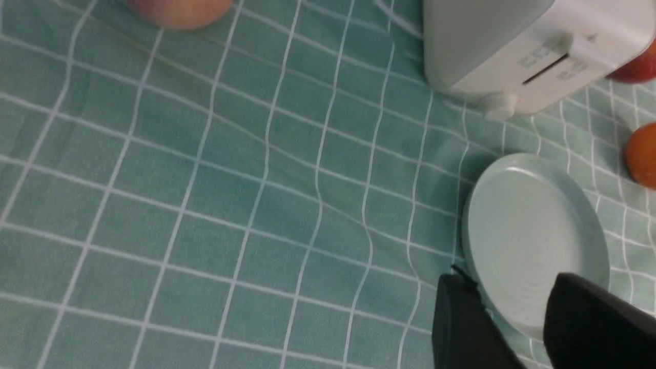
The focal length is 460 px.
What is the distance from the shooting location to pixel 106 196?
0.300 m

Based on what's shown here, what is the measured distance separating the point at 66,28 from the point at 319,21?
213 mm

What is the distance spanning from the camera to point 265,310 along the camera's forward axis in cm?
33.4

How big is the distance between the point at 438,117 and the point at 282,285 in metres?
0.230

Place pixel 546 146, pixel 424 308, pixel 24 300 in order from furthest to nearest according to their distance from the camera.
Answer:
1. pixel 546 146
2. pixel 424 308
3. pixel 24 300

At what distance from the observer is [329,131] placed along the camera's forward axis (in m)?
0.408

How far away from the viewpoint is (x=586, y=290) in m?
0.105

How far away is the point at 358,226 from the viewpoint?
15.30 inches

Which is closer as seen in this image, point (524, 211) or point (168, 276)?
point (168, 276)

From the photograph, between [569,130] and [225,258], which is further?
[569,130]

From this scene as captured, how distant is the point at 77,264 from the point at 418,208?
0.273 metres

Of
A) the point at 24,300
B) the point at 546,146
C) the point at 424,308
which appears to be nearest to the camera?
the point at 24,300

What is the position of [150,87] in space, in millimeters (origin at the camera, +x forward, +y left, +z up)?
(324, 126, 72)

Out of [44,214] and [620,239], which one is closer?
[44,214]

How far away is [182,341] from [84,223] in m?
0.097

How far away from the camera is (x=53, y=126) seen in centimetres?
29.4

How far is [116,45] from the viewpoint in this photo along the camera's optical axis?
32.5cm

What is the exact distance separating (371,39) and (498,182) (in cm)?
18.6

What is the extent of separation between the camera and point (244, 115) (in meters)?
0.369

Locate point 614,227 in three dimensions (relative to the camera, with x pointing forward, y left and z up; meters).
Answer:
(0.534, -0.325, -0.042)

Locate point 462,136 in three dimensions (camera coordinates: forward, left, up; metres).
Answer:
(0.461, -0.130, 0.054)

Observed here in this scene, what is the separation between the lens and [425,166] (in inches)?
17.29

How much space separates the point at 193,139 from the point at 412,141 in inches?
8.26
